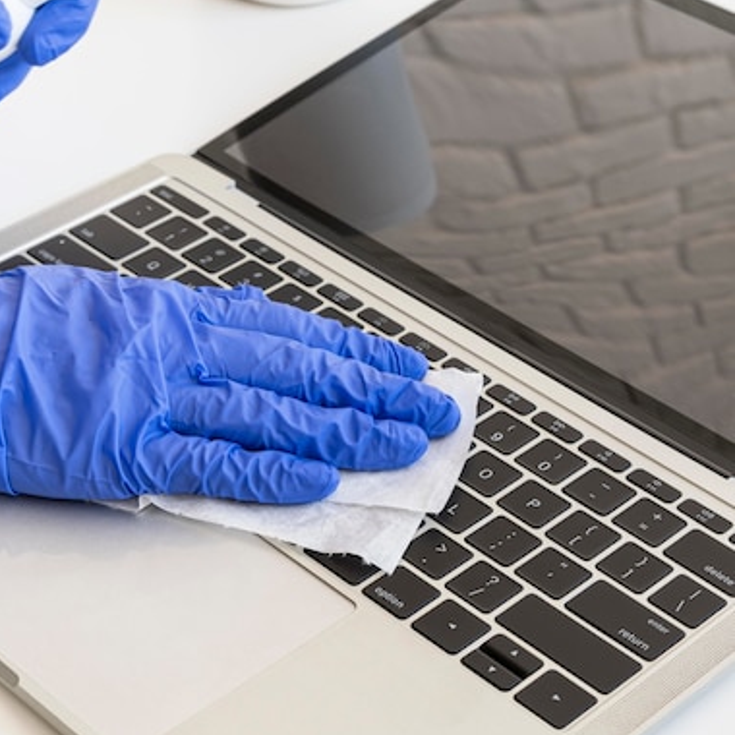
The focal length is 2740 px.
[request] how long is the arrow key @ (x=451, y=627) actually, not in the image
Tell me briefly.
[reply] Around 20 mm long.
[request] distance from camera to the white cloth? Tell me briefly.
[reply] About 772 mm.
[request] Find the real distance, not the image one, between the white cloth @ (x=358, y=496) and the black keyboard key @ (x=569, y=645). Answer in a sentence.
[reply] I get 79 mm.
